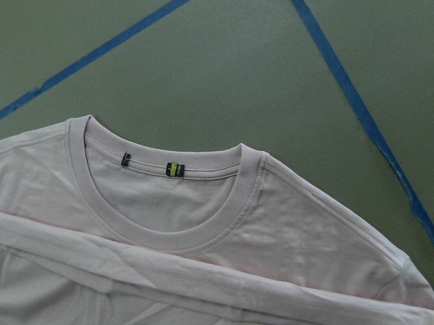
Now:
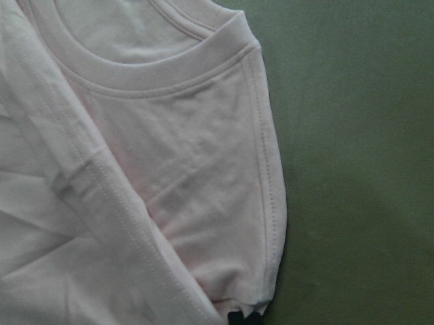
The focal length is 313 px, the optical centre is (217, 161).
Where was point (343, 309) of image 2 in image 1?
out of view
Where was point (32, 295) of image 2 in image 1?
out of view
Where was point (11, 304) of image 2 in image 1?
out of view
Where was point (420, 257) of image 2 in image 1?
out of view
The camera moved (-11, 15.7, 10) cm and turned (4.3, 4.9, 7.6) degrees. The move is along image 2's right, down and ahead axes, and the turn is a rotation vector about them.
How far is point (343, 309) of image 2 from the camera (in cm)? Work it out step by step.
In image 1: out of view, so can't triangulate
Depth ≈ 15.2 cm
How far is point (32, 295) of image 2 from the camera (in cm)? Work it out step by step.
In image 1: out of view, so can't triangulate
Depth ≈ 17.4 cm
